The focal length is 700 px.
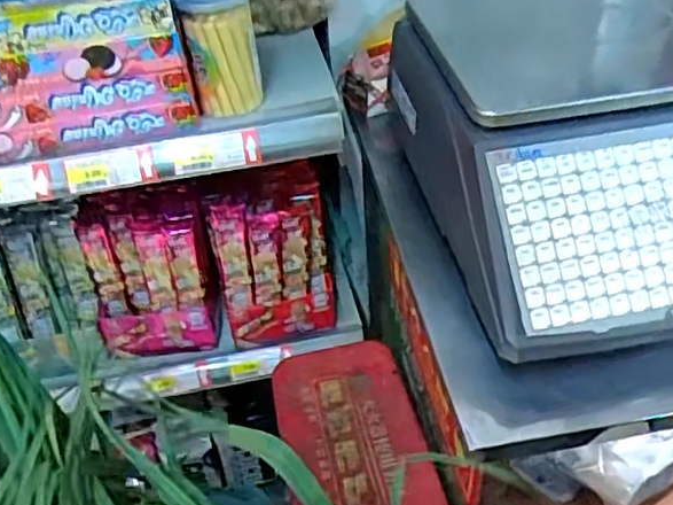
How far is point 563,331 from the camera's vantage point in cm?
54.8

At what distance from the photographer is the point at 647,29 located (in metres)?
0.823

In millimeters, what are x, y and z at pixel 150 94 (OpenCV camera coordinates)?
(-189, -161, 705)

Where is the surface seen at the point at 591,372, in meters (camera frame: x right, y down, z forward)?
(0.212, 0.100, 0.584)

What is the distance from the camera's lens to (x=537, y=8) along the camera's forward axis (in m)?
0.800

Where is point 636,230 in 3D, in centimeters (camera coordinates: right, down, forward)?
(24.4, -1.8, 56.7)

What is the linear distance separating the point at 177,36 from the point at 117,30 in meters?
0.056

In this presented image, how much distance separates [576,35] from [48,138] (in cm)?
61.6

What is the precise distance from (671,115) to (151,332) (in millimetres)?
689

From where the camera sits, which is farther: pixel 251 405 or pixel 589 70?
pixel 251 405

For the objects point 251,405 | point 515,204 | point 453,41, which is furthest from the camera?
point 251,405

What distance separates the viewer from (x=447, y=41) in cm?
77.3

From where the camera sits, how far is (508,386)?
22.80 inches

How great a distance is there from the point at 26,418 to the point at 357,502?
427 mm

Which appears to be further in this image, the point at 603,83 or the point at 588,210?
the point at 603,83

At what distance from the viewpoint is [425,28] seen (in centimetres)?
75.0

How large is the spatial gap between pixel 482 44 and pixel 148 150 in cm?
39.2

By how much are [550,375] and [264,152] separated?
0.372 metres

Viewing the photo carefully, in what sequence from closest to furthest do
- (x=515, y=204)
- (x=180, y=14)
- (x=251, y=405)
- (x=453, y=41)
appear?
(x=515, y=204), (x=180, y=14), (x=453, y=41), (x=251, y=405)

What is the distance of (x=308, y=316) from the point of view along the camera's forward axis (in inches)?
38.47

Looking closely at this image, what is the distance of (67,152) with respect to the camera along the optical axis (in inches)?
28.44

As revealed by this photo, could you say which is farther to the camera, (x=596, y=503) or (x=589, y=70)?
(x=589, y=70)

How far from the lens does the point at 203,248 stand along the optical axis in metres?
0.916
